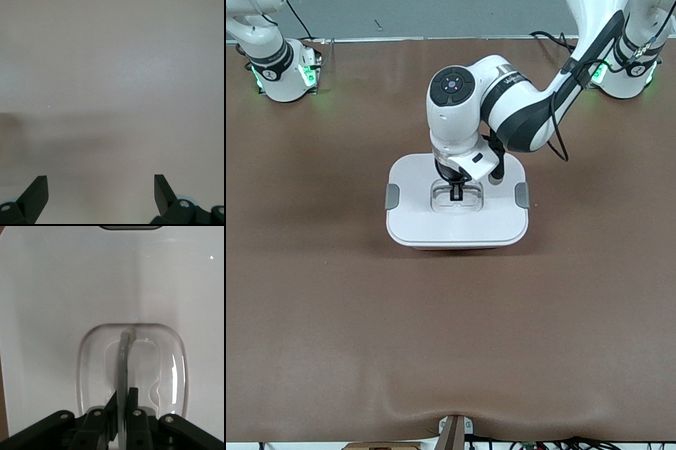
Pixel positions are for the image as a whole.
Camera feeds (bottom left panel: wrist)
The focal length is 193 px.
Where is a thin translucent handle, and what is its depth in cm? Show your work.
Pixel: (123, 360)
Edge pixels: (118, 439), (128, 328)
Size in the image = √((128 − 118)² + (439 − 328)²) = 111 px
Actual size ≈ 8.5 cm
Distance = focal length × actual size / size in the image = 193 × 8.5 / 111 = 14.8 cm
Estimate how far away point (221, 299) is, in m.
0.163
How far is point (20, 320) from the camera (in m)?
0.170
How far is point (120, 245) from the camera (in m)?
0.157
